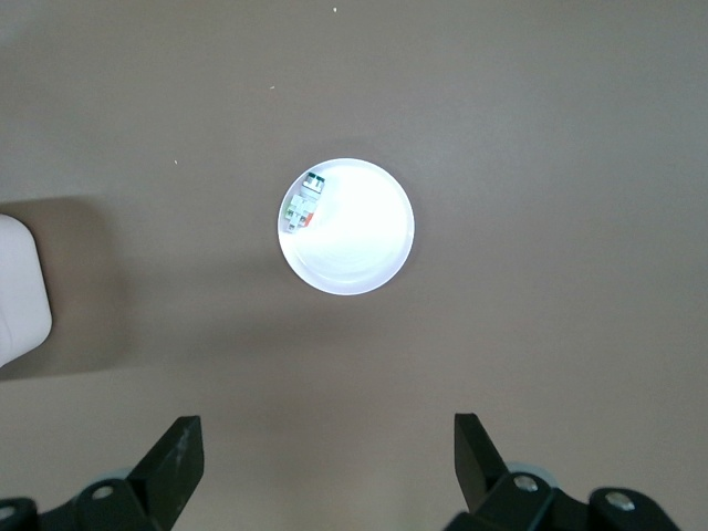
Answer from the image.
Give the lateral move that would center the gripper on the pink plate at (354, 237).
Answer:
1.2 cm to the right
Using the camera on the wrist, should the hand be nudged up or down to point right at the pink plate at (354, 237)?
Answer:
up
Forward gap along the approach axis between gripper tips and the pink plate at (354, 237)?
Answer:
about 43.7 cm
